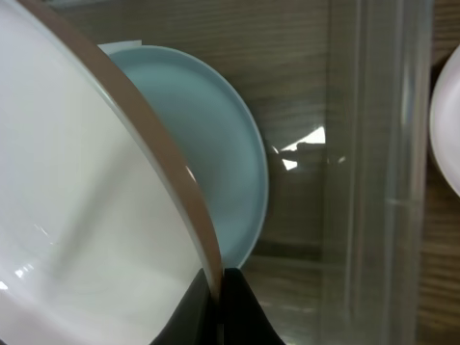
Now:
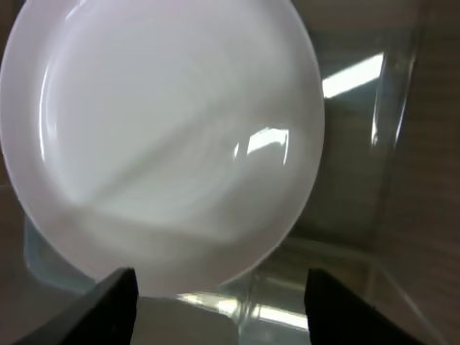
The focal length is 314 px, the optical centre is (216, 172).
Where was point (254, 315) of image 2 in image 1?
hidden
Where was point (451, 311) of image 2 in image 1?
[421, 296]
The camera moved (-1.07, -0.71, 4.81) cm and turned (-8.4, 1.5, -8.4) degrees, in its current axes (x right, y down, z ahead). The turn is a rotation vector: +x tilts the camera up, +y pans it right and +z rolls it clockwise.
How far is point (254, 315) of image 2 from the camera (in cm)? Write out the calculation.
Same point in image 1: hidden, so can't triangulate
Estimated depth ≈ 20.2 cm
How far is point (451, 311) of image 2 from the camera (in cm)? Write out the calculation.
Same point in image 1: (421, 296)
Lens distortion: small
Corrected for the turn = (421, 296) rotated by (8.4, -1.5, 8.4) degrees = (384, 270)
Disparity in x = 384 − 451 = -67 px
Pixels from centre = 384 − 216 = 168 px
Depth = (focal length × move right − pixels from centre × move ahead) ÷ disparity = (314 × (-1.07) − 168 × 4.81) ÷ (-67) = (-335.98 − 808.08) ÷ (-67) = -1144.06 ÷ (-67) = 17.1 cm
